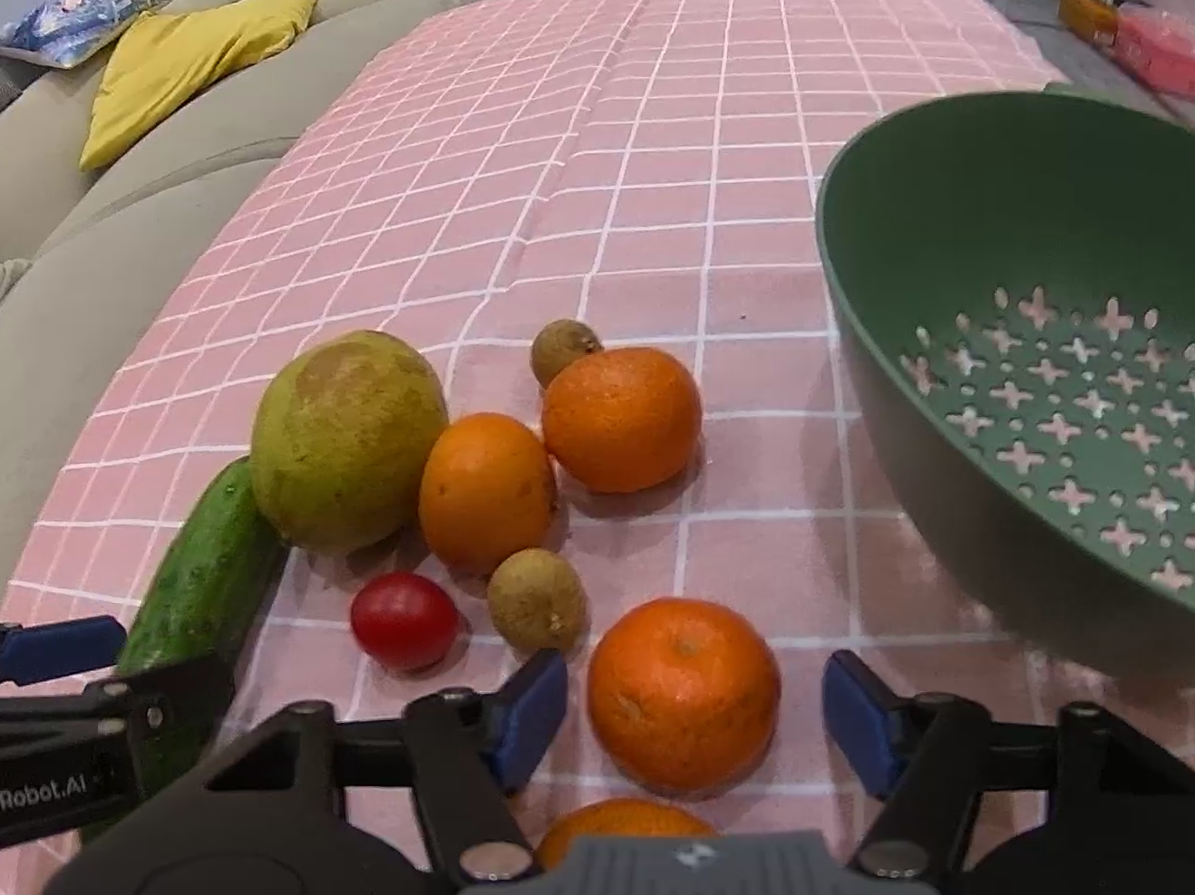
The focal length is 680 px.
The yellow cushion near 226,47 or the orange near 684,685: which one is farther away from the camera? the yellow cushion
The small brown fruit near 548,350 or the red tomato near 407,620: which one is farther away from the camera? the small brown fruit
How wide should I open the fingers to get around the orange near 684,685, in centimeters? 4.1 cm
